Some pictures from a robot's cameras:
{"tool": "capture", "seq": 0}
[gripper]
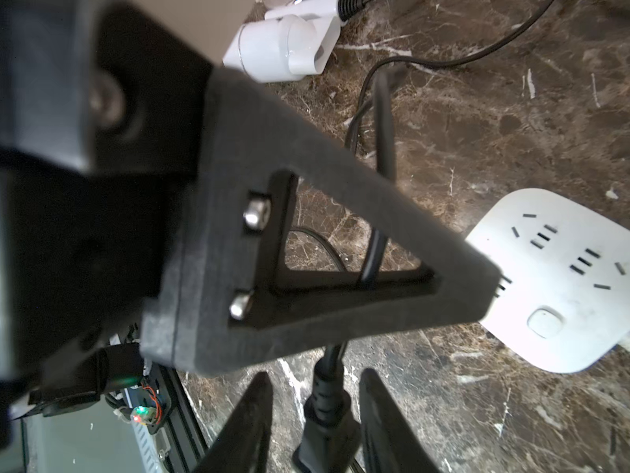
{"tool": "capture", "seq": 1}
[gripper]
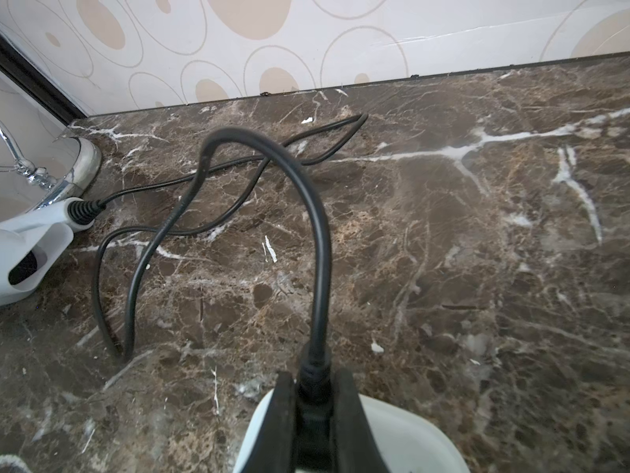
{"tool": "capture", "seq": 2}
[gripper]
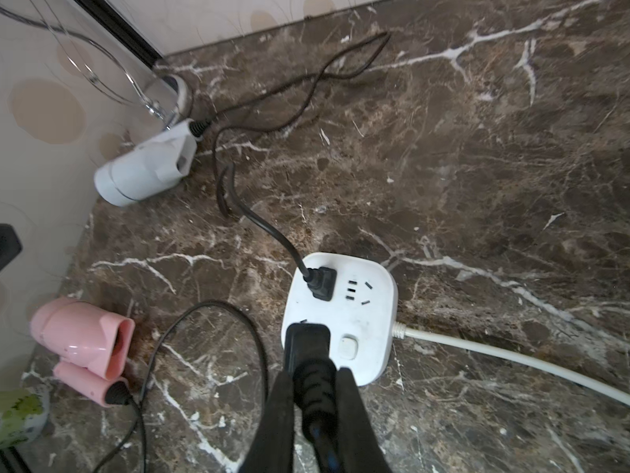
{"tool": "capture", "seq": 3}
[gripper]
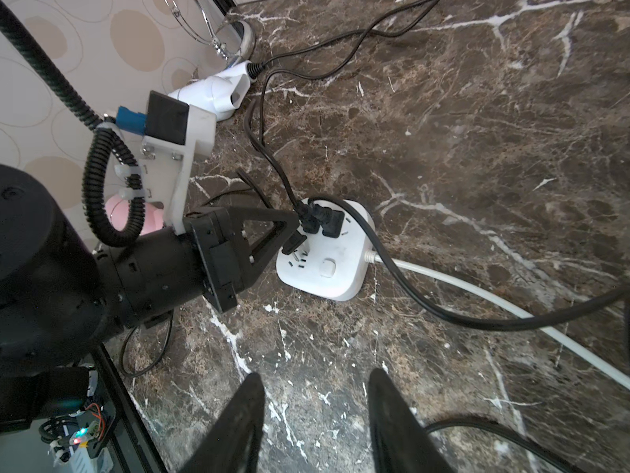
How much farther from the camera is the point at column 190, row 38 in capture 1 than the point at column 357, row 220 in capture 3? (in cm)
6.9 centimetres
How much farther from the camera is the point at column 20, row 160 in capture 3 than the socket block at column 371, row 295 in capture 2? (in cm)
27.1 centimetres
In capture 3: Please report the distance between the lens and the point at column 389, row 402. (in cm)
7.6 centimetres
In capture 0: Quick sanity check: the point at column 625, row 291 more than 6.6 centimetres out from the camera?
Yes
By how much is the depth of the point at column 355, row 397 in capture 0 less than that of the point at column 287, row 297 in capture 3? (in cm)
5.6 centimetres
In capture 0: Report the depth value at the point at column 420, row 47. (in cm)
28.2 centimetres
